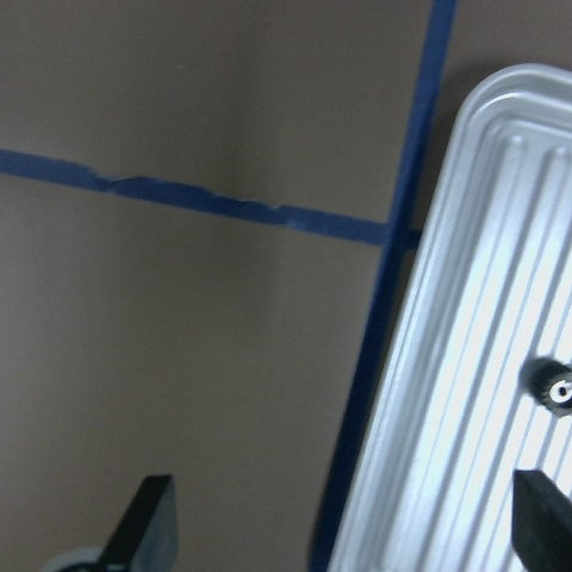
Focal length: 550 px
What's the lateral misalignment of the ribbed metal tray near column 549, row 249 relative to the jaws? Reply in plain English.
Answer: 97 mm right to line up with the ribbed metal tray.
How far does the hand have to reach forward to get level with the ribbed metal tray? Tell me briefly.
Answer: Looks like 89 mm.
